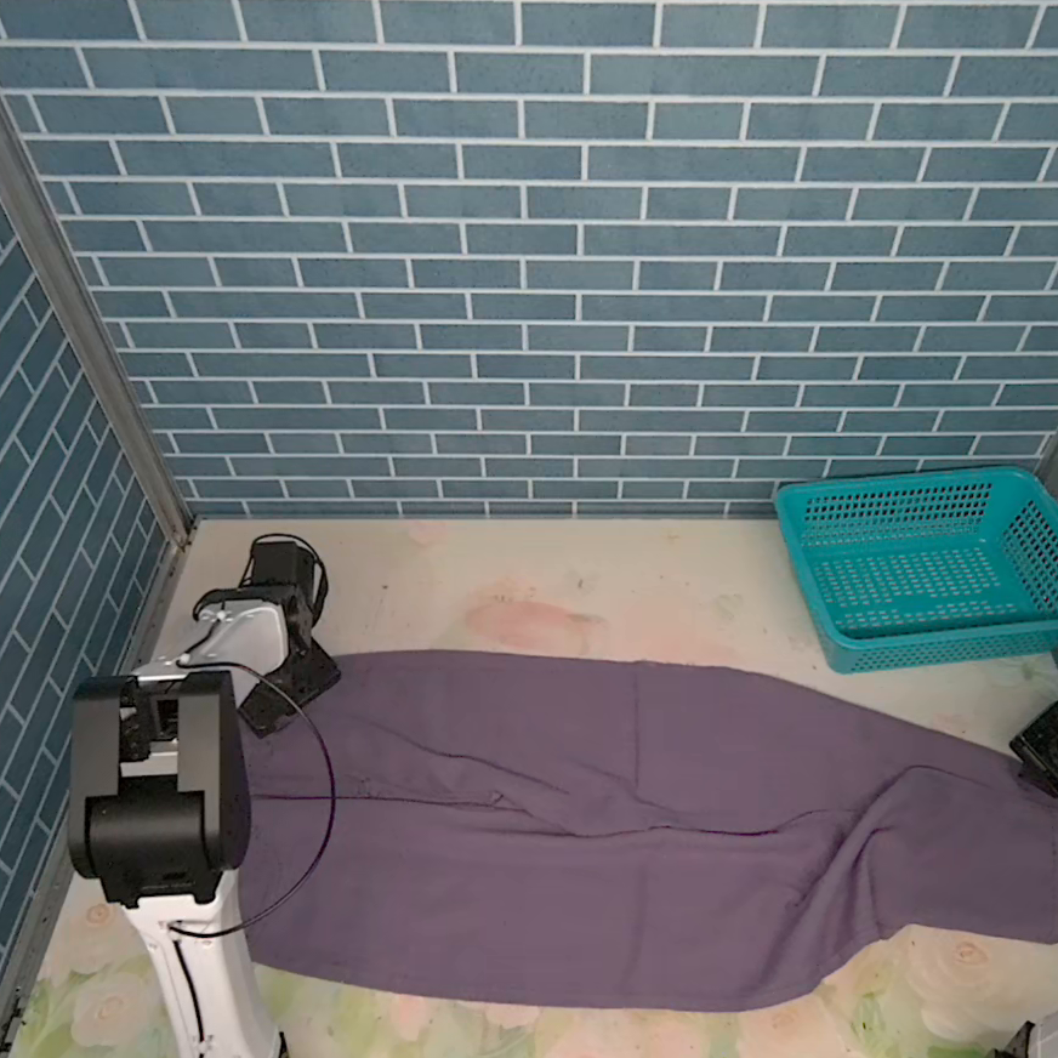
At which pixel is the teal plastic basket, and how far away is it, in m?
(889, 569), 1.188 m
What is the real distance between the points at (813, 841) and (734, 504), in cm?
51.9
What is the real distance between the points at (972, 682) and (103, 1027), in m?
0.993
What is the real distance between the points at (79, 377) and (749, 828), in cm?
91.4
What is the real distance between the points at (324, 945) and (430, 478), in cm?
61.5
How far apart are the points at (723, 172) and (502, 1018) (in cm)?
84.9
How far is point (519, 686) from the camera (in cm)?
106.2
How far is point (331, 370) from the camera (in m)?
1.089
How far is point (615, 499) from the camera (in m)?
1.253
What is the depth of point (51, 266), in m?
0.945
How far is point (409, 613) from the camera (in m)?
1.127
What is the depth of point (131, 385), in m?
1.096
